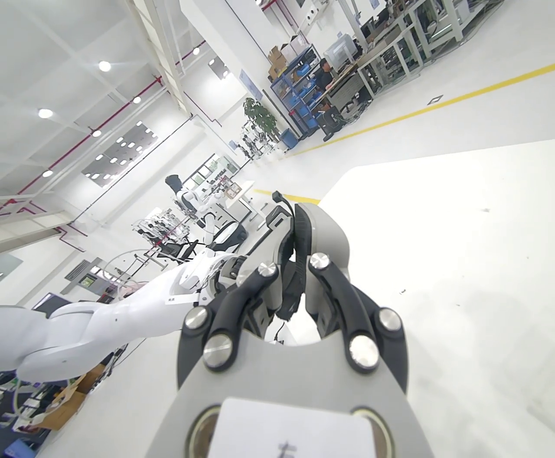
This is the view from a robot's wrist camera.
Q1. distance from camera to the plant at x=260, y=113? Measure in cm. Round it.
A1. 490 cm

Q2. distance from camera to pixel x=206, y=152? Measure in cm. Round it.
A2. 638 cm

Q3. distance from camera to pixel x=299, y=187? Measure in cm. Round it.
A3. 315 cm

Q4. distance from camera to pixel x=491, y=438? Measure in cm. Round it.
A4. 19 cm

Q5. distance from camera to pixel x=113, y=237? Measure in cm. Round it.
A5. 538 cm

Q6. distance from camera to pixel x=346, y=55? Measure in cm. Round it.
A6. 353 cm

